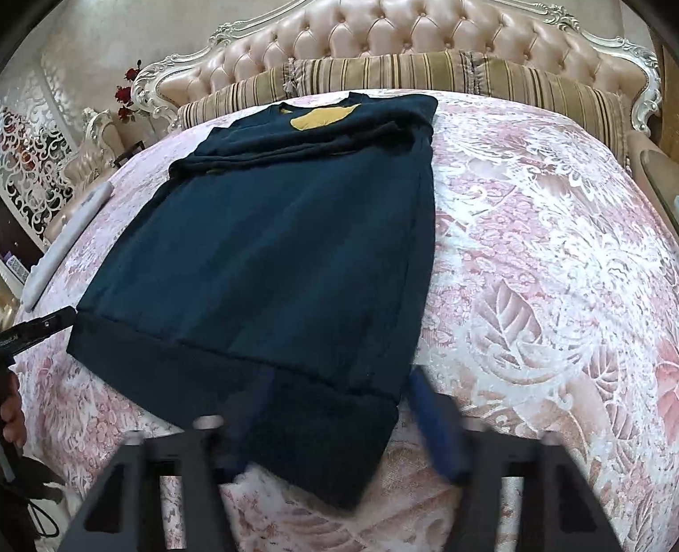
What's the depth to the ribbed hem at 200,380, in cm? approx. 13.1 cm
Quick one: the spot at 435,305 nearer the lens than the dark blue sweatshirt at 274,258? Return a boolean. true
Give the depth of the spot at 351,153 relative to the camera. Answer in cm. approx. 25.1 cm
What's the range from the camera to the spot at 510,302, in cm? approx. 13.6 cm
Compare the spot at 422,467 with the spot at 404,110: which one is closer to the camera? the spot at 422,467
